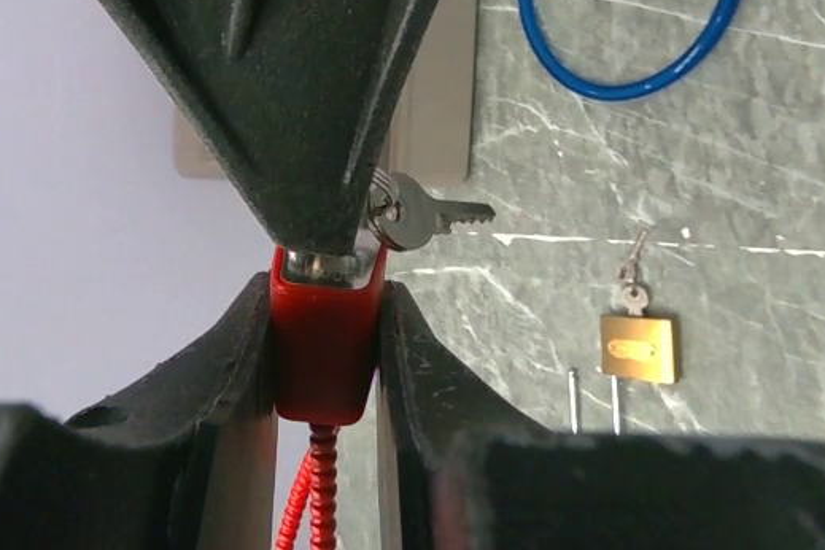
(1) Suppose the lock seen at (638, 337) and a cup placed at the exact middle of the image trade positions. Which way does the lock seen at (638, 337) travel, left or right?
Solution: left
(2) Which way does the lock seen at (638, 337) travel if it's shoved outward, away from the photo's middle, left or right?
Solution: right
